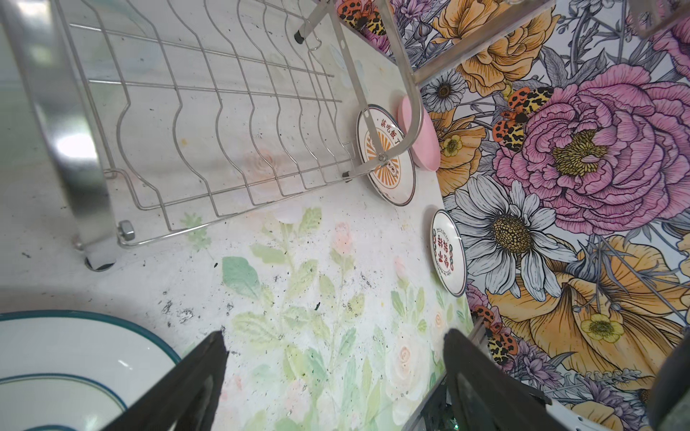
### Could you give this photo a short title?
Dish rack and plates among florals

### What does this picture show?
A metal wire rack and several plates sit on a pale surface with a faded leaf and flower print, beside a boldly coloured floral pattern.

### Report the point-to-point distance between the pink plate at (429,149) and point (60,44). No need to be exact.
About 0.68 m apart.

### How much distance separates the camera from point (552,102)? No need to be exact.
Roughly 0.60 m from the viewpoint.

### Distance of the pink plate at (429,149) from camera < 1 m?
yes

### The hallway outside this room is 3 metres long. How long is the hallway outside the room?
3 metres

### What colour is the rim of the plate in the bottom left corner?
Teal

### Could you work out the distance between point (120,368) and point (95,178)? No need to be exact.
Roughly 0.16 m.

